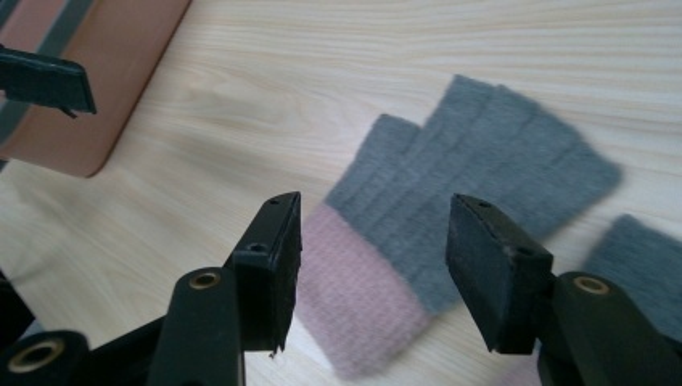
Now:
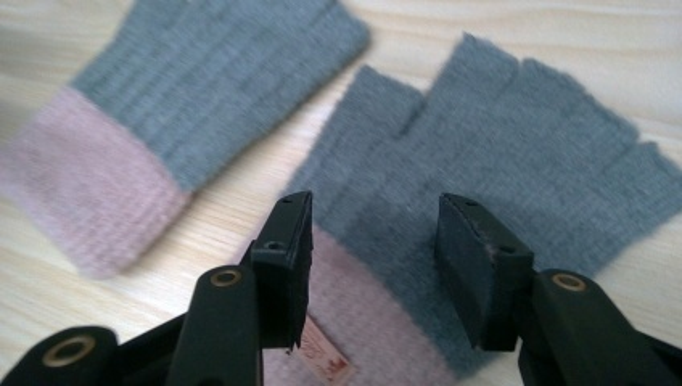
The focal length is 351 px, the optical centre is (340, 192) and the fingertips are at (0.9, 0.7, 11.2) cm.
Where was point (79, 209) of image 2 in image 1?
[340, 319]
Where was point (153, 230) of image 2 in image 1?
[398, 346]
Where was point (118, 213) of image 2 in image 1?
[372, 327]
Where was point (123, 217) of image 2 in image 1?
[376, 332]
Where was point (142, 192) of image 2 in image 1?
[392, 311]
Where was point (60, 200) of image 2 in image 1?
[324, 307]
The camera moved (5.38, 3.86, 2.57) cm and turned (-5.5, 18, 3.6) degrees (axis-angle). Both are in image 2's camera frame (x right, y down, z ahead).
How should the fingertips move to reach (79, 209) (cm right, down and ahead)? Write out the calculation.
Match in image 1: (340, 319)
Lens distortion: small
Without the rotation = (340, 319) rotated by (5.5, -18, -3.6) degrees = (235, 290)
Parallax in x = 235 − 79 = 156 px
Pixels from centre = 235 − 340 = -105 px
Depth = (focal length × move right − pixels from centre × move ahead) / parallax = (351 × 5.38 − (-105) × 2.57) / 156 = (1888.38 − (-269.85)) / 156 = 2158.23 / 156 = 13.8 cm
Right of the camera = (x − centre x) × depth / focal length = (79 − 340) × 13.8 / 351 = -10.3 cm
Down from the camera = (y − centre y) × depth / focal length = (209 − 192) × 13.8 / 351 = 0.7 cm
Offset = (right, down, depth) − fingertips = (-10.3, 0.7, 13.8) − (0.9, 0.7, 11.2) = (-11.2, 0.0, 2.6) cm
Is that point where the fingertips would close? no
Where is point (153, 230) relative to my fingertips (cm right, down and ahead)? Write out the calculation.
Match in image 1: (398, 346)
Lens distortion: small
Without the rotation = (398, 346) rotated by (5.5, -18, -3.6) degrees = (295, 306)
Parallax in x = 295 − 153 = 142 px
Pixels from centre = 295 − 340 = -45 px
Depth = (focal length × move right − pixels from centre × move ahead) / parallax = (351 × 5.38 − (-45) × 2.57) / 142 = (1888.38 − (-115.65)) / 142 = 2004.03 / 142 = 14.1 cm
Right of the camera = (x − centre x) × depth / focal length = (153 − 340) × 14.1 / 351 = -7.5 cm
Down from the camera = (y − centre y) × depth / focal length = (230 − 192) × 14.1 / 351 = 1.5 cm
Offset = (right, down, depth) − fingertips = (-7.5, 1.5, 14.1) − (0.9, 0.7, 11.2) = (-8.4, 0.8, 2.9) cm
Is that point where the fingertips would close? no
